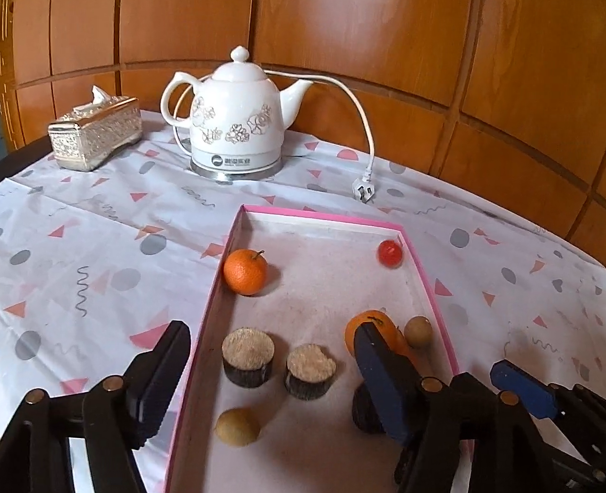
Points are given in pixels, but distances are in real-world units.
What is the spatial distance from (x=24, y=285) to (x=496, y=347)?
496 mm

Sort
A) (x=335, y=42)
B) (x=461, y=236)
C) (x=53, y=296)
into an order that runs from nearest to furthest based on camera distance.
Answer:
(x=53, y=296) < (x=461, y=236) < (x=335, y=42)

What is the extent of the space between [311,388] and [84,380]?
0.532 feet

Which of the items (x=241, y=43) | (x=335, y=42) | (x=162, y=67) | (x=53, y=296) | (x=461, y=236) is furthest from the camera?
(x=162, y=67)

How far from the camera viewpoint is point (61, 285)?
20.7 centimetres

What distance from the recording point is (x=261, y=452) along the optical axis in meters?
0.14

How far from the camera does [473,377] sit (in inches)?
4.93

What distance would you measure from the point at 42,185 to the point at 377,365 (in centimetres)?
54.9

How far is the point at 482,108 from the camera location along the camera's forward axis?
15.45 inches

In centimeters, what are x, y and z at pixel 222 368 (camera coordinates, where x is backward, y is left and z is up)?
(-18.5, 5.5, -8.6)

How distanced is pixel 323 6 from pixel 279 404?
54.7 cm

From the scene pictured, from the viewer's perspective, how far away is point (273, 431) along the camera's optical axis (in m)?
0.16

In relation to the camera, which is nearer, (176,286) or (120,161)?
(176,286)

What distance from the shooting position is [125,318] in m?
0.20

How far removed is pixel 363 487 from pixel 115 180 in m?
0.48

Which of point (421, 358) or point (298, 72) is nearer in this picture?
point (421, 358)

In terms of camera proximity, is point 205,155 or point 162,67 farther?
point 162,67

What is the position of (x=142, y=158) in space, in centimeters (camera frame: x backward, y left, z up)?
(-42.9, 27.4, 15.4)

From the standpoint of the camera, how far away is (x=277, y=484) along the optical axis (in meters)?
0.13

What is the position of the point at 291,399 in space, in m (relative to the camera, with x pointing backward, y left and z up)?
(-0.177, 0.005, -0.103)

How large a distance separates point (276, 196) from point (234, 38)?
1.142 feet

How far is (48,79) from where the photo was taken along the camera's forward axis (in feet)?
1.82

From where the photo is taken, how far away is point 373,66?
1.355 ft
